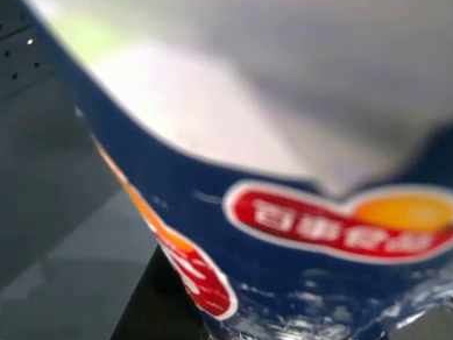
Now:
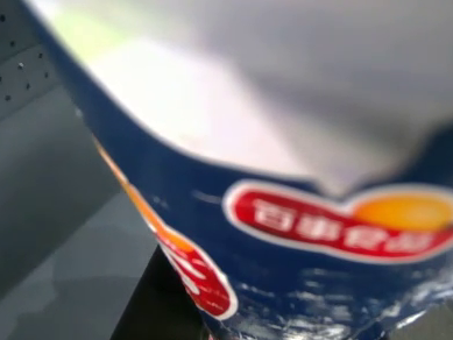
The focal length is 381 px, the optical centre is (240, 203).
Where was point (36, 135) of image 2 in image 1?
[42, 118]
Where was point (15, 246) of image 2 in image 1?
[14, 233]
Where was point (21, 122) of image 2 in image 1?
[27, 103]
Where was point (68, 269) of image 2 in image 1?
[69, 261]
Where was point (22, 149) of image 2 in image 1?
[27, 131]
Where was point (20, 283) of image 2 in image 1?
[17, 273]
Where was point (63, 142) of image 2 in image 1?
[70, 127]
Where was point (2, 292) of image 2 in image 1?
out of view
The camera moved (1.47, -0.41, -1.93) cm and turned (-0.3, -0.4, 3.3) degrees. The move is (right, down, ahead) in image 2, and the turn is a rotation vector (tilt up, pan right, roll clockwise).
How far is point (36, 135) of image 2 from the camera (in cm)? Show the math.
In image 1: (42, 118)
Lens distortion: small
Without the rotation = (42, 118) rotated by (0.3, 0.4, -3.3) degrees = (41, 128)
Shift in y = 128 - 135 = -7 px, too small to triangulate
Depth: about 37.6 cm
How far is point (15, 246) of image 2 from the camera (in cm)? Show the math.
In image 1: (14, 233)
Lens distortion: small
Without the rotation = (14, 233) rotated by (0.3, 0.4, -3.3) degrees = (20, 244)
Shift in x = 20 - 15 = 5 px, too small to triangulate
Depth: about 30.6 cm
